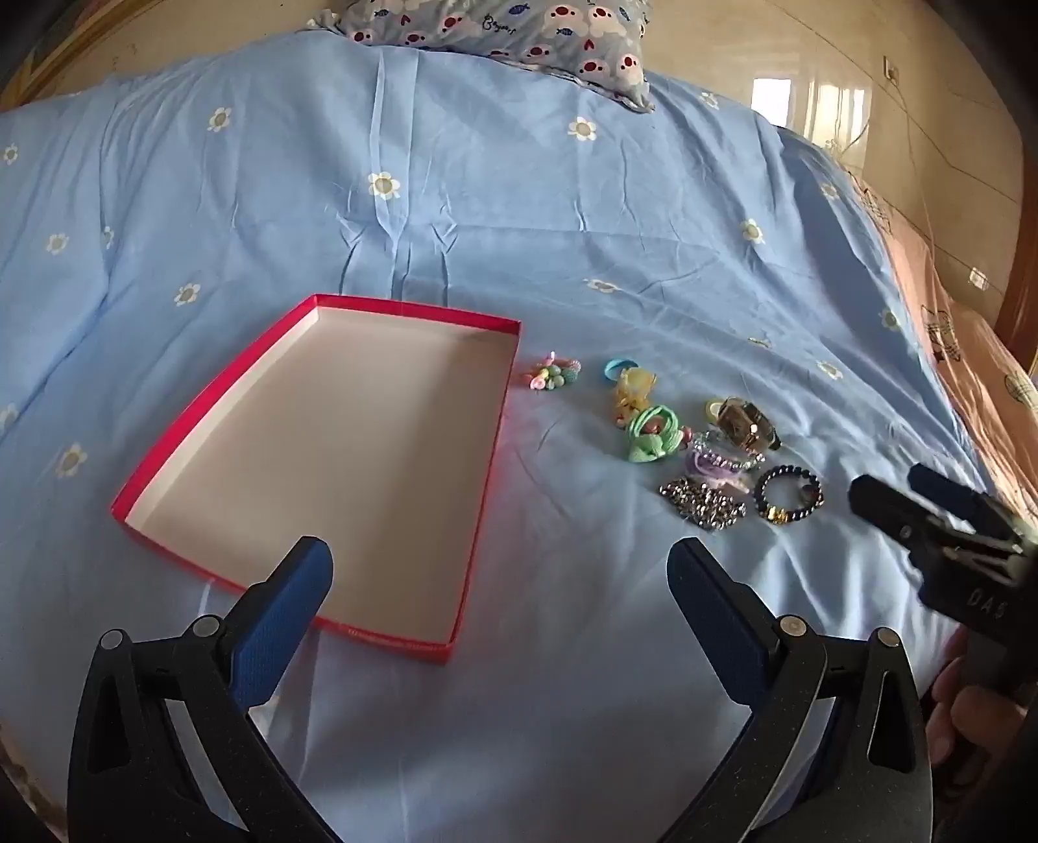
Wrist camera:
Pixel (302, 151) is 210 millimeters above the bed.
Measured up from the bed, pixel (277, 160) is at 206 millimeters.
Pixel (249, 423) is 17 millimeters above the bed.
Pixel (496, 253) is 43 millimeters above the bed.
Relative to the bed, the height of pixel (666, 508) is 0 millimeters.
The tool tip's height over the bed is 69 millimeters.
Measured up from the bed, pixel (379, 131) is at 225 millimeters.
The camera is 178 millimeters above the bed.
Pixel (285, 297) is 21 millimeters above the bed.
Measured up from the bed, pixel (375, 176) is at 156 millimeters.
